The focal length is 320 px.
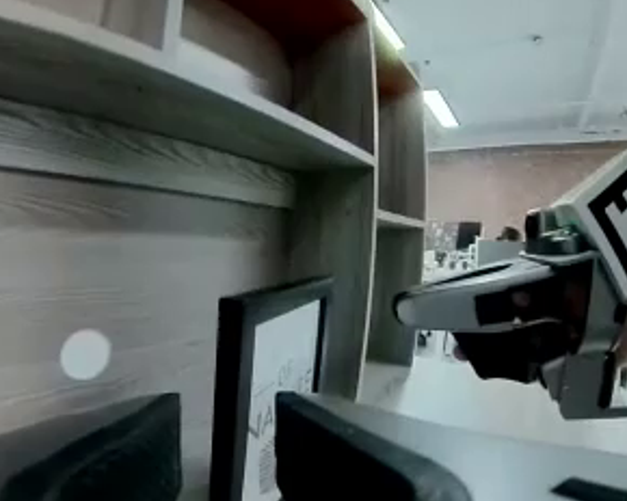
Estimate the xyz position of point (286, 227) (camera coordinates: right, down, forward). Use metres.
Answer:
(-0.040, -0.035, 0.500)

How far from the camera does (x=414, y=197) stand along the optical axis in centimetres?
68.1

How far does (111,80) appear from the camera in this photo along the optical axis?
17.3cm

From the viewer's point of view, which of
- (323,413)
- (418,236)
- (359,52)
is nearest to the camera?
(323,413)

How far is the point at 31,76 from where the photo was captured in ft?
0.480

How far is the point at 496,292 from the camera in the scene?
20.4cm

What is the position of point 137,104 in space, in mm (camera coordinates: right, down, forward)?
(-133, -117, 216)

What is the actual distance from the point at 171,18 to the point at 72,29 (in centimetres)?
6.9

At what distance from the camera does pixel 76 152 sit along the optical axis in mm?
226

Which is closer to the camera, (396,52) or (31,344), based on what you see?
(31,344)

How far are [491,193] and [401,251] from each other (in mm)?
4299

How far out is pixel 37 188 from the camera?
8.22 inches

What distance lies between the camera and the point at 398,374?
2.053 ft

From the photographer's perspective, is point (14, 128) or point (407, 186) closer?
point (14, 128)

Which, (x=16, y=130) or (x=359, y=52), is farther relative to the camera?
(x=359, y=52)

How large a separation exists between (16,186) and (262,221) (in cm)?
31.3

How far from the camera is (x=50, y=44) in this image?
120 millimetres

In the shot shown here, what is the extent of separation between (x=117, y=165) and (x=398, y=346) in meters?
0.622

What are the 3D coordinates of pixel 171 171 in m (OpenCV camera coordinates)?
(-0.146, -0.084, 0.314)

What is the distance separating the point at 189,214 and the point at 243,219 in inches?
3.47

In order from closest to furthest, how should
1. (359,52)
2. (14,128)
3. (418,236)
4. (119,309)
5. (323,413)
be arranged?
1. (323,413)
2. (14,128)
3. (119,309)
4. (359,52)
5. (418,236)

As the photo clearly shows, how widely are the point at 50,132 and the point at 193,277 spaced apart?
0.725 ft

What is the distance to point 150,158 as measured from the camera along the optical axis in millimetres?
289
